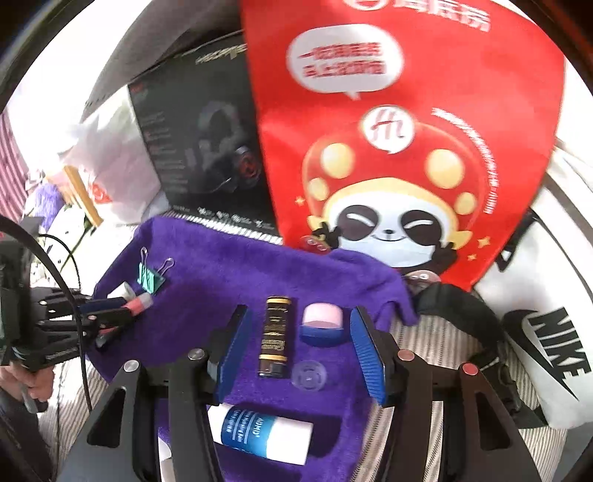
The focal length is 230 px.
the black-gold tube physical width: 29 mm.
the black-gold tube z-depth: 184 mm.
